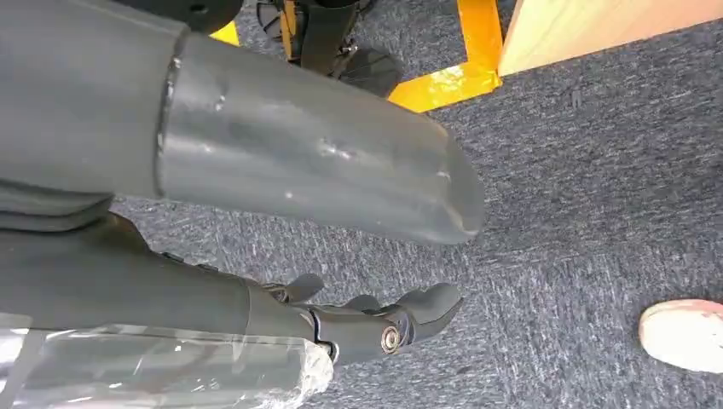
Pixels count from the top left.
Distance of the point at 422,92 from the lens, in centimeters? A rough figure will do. 65 cm
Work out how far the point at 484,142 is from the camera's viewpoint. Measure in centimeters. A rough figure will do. 63 cm
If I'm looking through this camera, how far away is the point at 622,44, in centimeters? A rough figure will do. 57 cm
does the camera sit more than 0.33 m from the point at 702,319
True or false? true
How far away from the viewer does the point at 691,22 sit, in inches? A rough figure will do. 21 in
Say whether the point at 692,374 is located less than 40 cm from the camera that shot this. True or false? false
